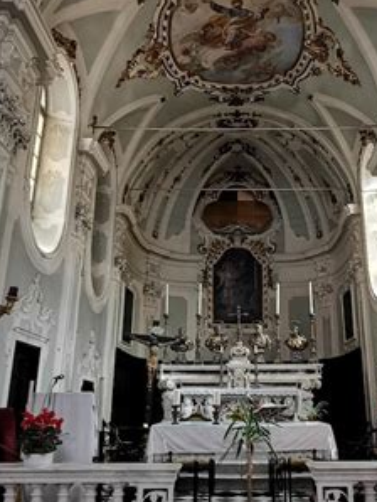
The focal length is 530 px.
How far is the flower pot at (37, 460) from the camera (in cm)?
522.3
